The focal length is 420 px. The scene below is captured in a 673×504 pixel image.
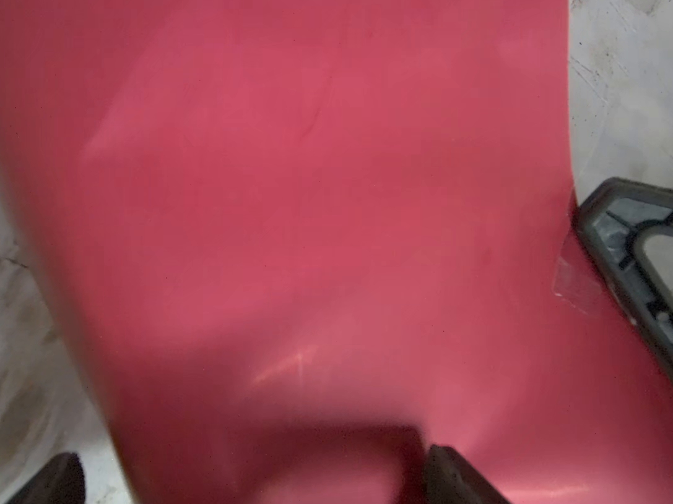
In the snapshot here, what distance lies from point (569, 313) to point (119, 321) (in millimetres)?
116

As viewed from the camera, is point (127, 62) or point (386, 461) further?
point (386, 461)

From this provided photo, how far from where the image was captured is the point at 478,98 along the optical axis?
0.110 m

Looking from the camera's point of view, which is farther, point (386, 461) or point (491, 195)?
point (491, 195)

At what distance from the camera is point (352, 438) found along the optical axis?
89 millimetres

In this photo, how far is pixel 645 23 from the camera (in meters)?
0.329

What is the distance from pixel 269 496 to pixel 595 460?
8.5 cm

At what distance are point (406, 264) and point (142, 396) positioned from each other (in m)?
0.062

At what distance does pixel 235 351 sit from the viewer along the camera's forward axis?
7.8cm

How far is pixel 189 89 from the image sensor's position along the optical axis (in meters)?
0.073

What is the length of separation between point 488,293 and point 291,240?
5.5 cm

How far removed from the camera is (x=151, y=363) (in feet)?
0.233

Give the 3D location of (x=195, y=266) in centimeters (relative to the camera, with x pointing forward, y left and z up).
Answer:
(7.4, 2.6, -0.3)

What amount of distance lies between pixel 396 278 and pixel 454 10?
0.199ft

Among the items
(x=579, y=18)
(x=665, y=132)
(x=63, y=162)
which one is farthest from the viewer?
(x=665, y=132)

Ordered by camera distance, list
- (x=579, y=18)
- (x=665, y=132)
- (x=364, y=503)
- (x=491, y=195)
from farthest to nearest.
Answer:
(x=665, y=132), (x=579, y=18), (x=491, y=195), (x=364, y=503)

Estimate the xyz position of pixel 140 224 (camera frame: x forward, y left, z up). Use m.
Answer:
(0.069, 0.035, 0.004)

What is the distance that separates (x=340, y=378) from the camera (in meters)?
0.089

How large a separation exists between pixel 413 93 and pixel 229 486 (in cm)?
8.6

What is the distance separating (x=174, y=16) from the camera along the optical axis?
71 mm

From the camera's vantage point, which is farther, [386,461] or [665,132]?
[665,132]

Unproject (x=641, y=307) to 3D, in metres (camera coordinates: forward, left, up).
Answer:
(0.133, -0.081, -0.014)

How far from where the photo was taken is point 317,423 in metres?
0.086
